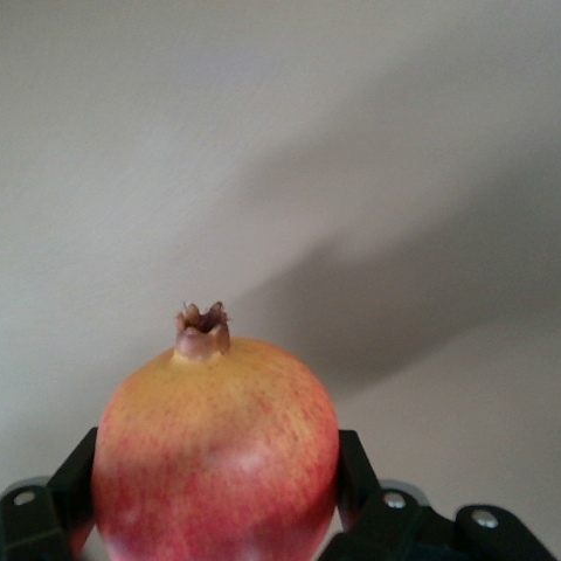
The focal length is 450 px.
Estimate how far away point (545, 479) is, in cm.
25.1
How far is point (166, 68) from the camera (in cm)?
22.2
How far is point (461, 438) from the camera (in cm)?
25.1
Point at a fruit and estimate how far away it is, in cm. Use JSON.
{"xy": [219, 443], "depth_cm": 11.6}
